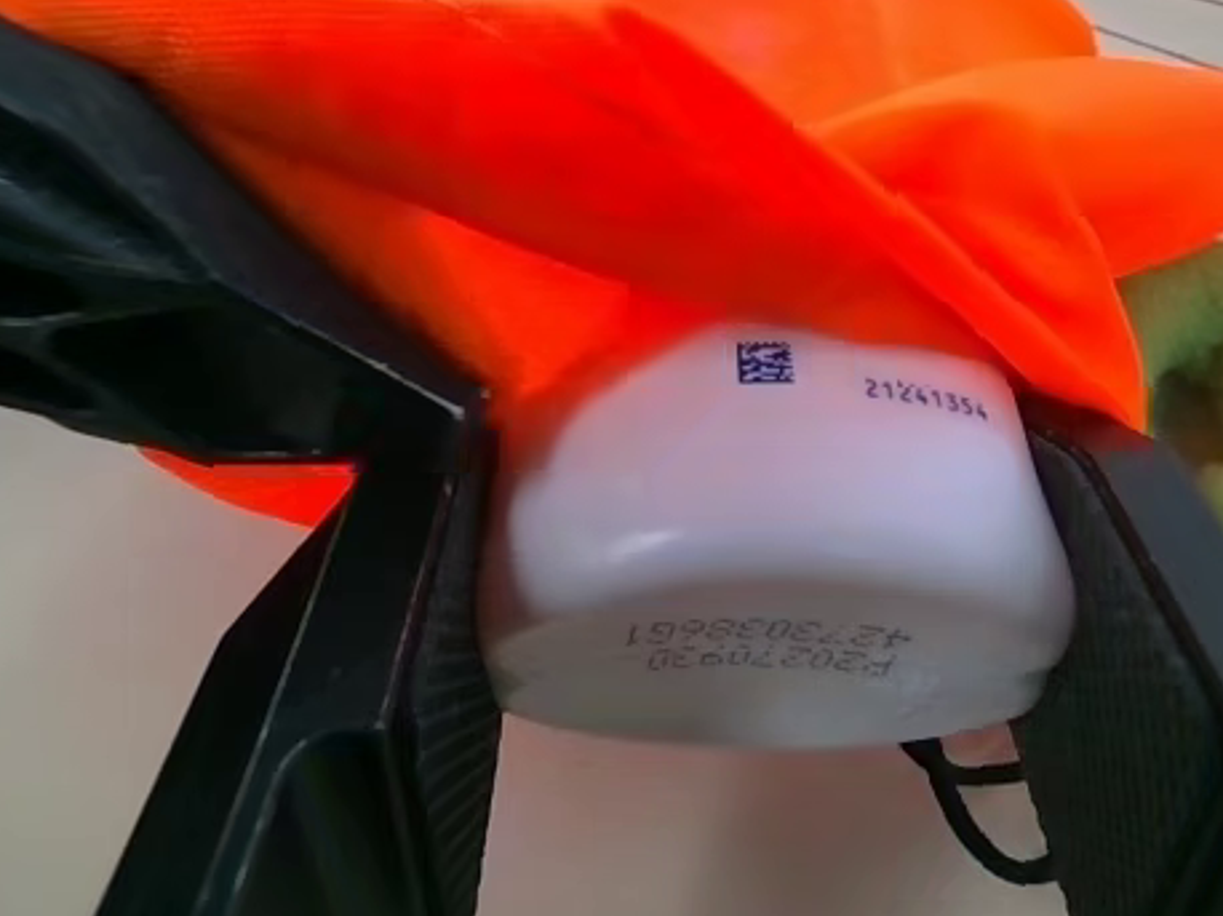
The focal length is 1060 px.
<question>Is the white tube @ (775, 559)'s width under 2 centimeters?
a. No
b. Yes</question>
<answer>a</answer>
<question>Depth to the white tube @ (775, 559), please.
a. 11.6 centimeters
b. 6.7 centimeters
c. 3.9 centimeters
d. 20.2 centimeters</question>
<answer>b</answer>
